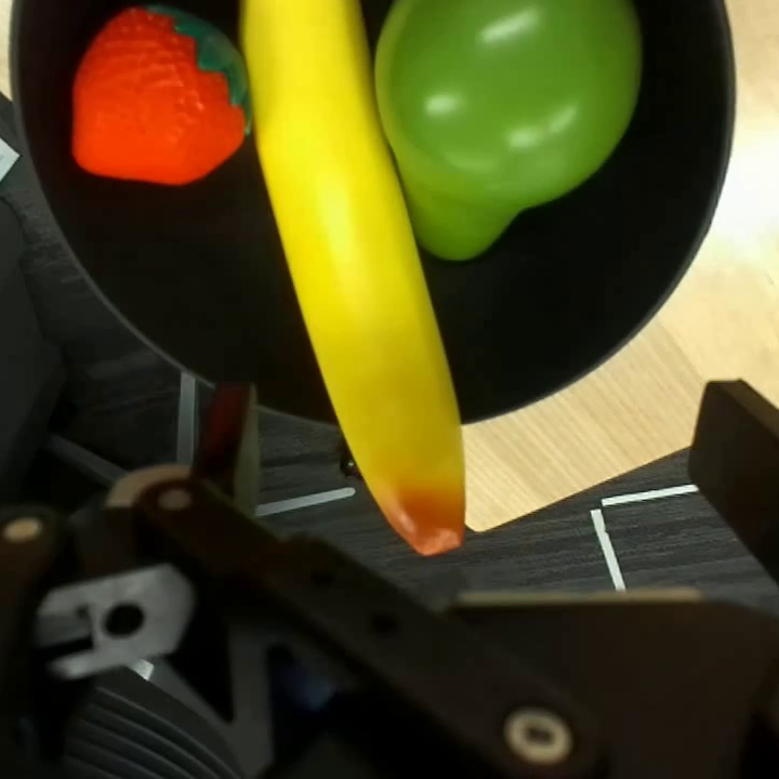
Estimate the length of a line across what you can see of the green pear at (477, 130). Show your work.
Real size ≈ 5.9 cm
Opposite edges: (383, 130), (625, 130)
Size in pixels = 625 − 383 = 242 px
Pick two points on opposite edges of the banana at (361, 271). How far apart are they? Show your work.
Real size ≈ 3.7 cm
Opposite edges: (294, 288), (419, 257)
Size in pixels = √((419 − 294)² + (288 − 257)²) = 129 px
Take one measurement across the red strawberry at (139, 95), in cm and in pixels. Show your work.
Real size ≈ 4.3 cm
Opposite edges: (72, 94), (246, 98)
Size in pixels = √((246 − 72)² + (98 − 94)²) = 174 px
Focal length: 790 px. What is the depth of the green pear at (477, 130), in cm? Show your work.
Depth = focal length × real size ÷ size in pixels = 790 × 5.9 ÷ 242 = 19.3 cm
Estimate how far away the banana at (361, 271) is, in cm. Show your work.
Depth = focal length × real size ÷ size in pixels = 790 × 3.7 ÷ 129 = 22.7 cm
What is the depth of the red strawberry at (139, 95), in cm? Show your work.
Depth = focal length × real size ÷ size in pixels = 790 × 4.3 ÷ 174 = 19.5 cm
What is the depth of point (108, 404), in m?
1.559
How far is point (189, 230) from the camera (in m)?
0.260
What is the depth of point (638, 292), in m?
0.206
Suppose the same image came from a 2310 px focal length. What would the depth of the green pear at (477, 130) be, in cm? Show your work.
Depth = focal length × real size ÷ size in pixels = 2310 × 5.9 ÷ 242 = 56.3 cm
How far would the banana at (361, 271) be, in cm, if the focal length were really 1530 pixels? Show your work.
Depth = focal length × real size ÷ size in pixels = 1530 × 3.7 ÷ 129 = 43.9 cm
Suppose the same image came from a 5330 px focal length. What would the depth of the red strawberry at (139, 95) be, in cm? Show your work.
Depth = focal length × real size ÷ size in pixels = 5330 × 4.3 ÷ 174 = 131.7 cm
